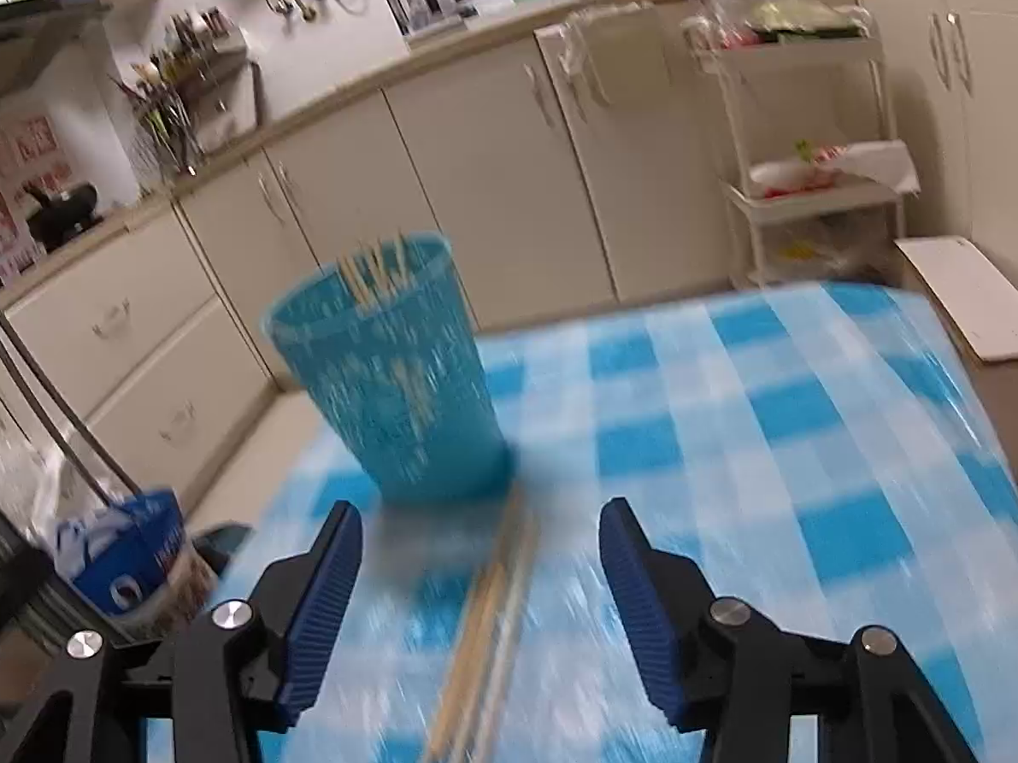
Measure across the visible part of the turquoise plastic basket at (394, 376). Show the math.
Real size ≈ 10.8 cm
Edge pixels: (314, 402), (478, 356)
Size in the image = √((478 − 314)² + (402 − 356)²) = 170 px
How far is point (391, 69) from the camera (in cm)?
103.8
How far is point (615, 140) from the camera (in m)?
1.02
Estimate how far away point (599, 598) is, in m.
0.26
